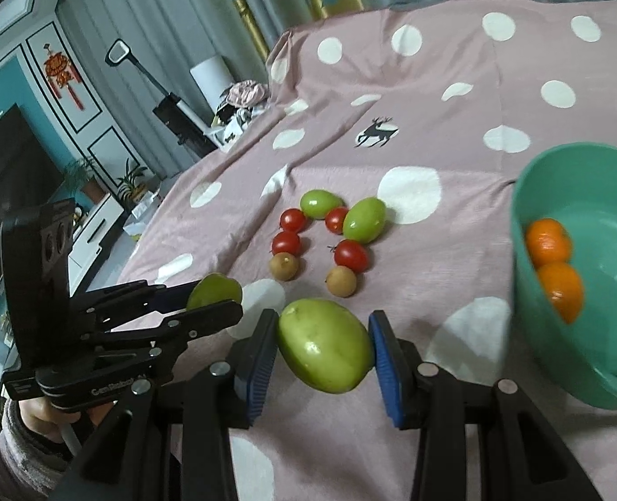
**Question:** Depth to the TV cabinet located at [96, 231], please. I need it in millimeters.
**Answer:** 1633 mm

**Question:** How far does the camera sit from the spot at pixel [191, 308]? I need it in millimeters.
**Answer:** 173 mm

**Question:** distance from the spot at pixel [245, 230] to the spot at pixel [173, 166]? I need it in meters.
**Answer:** 2.098 m

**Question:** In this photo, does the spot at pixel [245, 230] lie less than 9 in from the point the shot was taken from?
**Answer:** No

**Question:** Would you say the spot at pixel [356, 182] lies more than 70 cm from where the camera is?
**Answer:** No

